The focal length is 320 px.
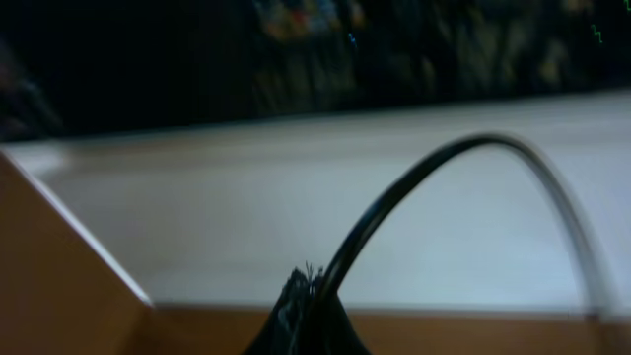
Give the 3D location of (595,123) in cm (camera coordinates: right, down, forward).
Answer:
(30.7, -6.0, 34.8)

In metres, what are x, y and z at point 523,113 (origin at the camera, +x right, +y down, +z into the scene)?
(0.236, -0.073, 0.362)

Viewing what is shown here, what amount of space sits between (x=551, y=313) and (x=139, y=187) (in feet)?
2.393

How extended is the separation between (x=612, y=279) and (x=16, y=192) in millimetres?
932

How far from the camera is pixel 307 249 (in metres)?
0.541

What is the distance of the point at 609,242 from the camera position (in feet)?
1.501

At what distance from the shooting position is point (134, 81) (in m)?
0.585

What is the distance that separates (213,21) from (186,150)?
0.332 m

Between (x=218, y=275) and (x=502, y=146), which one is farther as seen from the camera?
(x=218, y=275)

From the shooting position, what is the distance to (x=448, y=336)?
0.558 metres

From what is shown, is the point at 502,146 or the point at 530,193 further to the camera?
the point at 530,193

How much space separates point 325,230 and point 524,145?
29.1 centimetres

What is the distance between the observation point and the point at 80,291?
1.859 ft

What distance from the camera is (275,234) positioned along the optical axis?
0.526 metres

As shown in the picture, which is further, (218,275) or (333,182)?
(218,275)

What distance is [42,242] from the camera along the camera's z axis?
0.506m

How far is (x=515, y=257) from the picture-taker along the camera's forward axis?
50.0 cm
